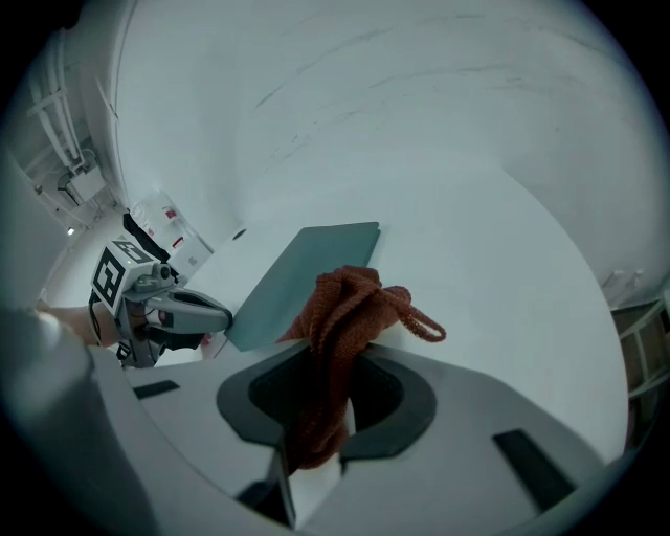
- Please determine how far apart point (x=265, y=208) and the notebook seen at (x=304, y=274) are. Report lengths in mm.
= 473
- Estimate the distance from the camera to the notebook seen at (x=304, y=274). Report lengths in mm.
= 198
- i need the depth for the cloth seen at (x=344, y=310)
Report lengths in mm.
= 93
